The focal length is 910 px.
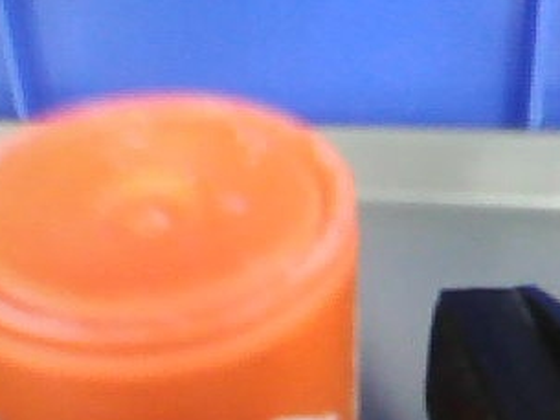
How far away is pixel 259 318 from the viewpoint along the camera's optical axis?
0.279 ft

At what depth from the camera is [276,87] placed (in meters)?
0.24

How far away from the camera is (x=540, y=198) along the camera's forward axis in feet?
0.75

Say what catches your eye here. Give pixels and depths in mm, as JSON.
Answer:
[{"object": "orange capacitor", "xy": [153, 316], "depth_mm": 83}]

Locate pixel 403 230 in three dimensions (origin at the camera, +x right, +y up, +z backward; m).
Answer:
(0.029, -0.004, -0.221)

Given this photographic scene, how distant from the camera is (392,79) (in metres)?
0.24

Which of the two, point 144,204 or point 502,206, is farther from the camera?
point 502,206

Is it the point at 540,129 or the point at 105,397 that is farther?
the point at 540,129

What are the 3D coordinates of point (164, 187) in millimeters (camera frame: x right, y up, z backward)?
(-13, 2, -99)

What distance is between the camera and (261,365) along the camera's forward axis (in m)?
0.09

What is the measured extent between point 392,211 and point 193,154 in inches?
5.12

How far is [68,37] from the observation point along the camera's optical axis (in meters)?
0.24

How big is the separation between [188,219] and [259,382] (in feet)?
0.06

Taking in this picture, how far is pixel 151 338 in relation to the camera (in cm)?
8.3

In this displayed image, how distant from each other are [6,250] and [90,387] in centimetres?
1.7

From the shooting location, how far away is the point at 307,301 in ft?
0.29

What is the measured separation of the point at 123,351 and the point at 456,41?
0.555 feet
